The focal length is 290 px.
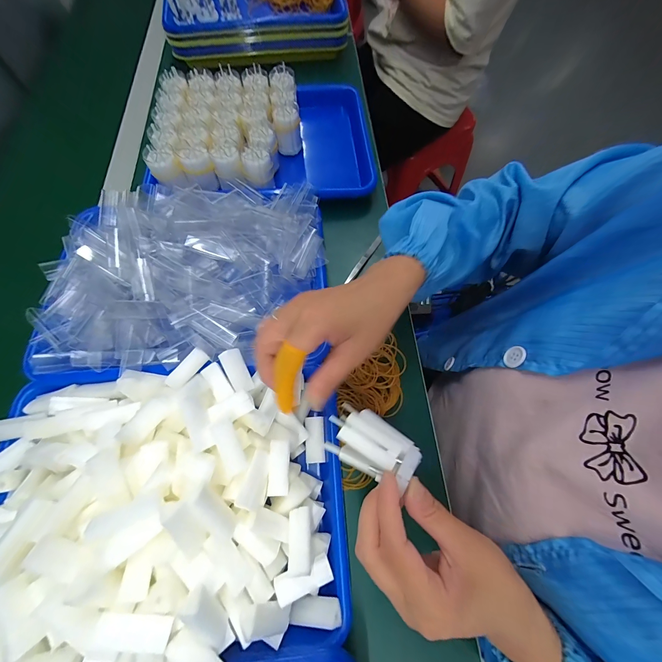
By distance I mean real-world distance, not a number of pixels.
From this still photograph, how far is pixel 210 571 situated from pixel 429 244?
315mm

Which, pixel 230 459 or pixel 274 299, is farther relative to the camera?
pixel 274 299

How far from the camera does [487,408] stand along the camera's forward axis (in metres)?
0.276

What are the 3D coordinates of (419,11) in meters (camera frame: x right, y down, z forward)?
(0.255, -0.919, 0.834)

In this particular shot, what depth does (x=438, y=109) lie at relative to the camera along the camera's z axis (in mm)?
862

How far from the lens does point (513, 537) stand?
0.745 feet

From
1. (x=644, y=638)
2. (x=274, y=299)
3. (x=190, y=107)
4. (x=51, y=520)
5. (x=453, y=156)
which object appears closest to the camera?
(x=644, y=638)

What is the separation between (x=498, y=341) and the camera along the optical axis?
0.293 metres

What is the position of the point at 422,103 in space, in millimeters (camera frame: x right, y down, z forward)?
(268, -666, 849)

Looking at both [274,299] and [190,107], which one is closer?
[274,299]

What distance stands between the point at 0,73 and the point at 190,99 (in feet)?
5.817

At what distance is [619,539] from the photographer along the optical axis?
17.6 centimetres

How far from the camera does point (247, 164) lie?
39.5 cm

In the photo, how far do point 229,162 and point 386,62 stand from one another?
2.702 ft

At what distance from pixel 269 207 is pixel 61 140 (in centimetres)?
131.0

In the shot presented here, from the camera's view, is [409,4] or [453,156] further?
[453,156]

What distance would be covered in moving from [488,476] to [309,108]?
630 mm

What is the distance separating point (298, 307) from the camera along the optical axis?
0.217 m

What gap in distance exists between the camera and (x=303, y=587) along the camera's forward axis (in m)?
0.228

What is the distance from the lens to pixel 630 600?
0.162 m

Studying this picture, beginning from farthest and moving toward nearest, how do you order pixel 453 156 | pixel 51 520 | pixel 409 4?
pixel 453 156 > pixel 409 4 > pixel 51 520

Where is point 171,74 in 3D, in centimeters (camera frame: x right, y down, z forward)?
(-25.2, -40.4, 45.8)

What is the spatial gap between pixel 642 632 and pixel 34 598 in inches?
14.82
